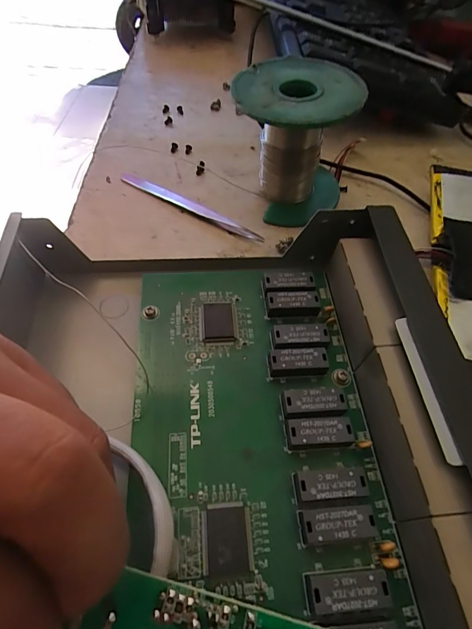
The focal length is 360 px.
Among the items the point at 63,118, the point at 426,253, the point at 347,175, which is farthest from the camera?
the point at 63,118

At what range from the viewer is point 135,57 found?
33.5 centimetres

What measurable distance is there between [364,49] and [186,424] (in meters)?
0.293

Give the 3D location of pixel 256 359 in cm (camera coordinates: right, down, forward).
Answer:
(0.9, 2.1, 16.5)

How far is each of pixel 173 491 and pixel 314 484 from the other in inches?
2.02

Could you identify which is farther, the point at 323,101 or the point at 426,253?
the point at 426,253

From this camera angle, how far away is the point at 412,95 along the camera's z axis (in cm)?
26.6

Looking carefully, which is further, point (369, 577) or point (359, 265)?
point (359, 265)

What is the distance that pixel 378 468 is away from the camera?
0.142m

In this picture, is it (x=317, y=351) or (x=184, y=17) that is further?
(x=184, y=17)

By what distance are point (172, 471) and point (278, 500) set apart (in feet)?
0.133

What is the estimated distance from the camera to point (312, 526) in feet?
0.402

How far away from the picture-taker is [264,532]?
12.8 centimetres

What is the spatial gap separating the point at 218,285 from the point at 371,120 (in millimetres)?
199

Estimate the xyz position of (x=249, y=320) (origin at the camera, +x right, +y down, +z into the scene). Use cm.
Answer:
(0.7, 0.3, 17.7)

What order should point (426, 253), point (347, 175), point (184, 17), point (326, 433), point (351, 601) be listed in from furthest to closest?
point (184, 17)
point (347, 175)
point (426, 253)
point (326, 433)
point (351, 601)

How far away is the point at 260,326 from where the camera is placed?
0.175 metres

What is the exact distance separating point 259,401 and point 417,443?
61mm

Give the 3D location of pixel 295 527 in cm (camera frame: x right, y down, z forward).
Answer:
(2.1, 7.6, 13.0)

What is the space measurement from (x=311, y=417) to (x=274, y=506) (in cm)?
3.5

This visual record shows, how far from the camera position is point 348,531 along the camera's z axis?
0.403 ft

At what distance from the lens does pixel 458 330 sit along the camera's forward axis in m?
0.173

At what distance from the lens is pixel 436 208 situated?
21.9 cm
